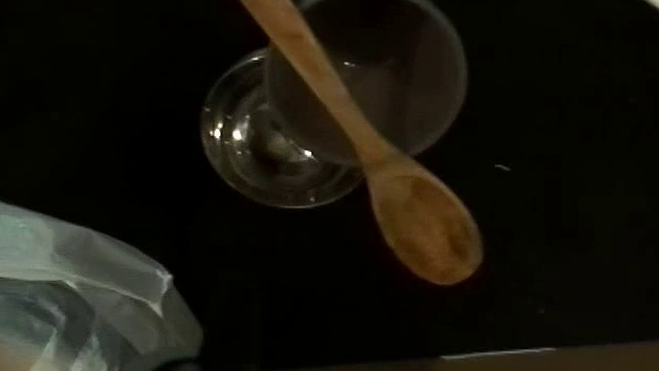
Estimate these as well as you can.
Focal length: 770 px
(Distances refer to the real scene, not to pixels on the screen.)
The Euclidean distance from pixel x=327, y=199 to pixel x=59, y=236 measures 21.6 centimeters.
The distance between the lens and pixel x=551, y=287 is 67.2 centimeters.
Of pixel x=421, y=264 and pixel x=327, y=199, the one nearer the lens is pixel x=421, y=264.
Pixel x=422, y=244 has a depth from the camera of 41.7 centimeters.
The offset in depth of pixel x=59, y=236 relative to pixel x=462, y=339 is -32.4 centimeters.
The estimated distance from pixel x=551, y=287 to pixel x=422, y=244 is 29.9 centimeters.
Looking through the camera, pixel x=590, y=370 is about 70.0 centimeters away.
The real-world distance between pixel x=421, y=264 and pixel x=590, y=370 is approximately 35.8 centimeters.
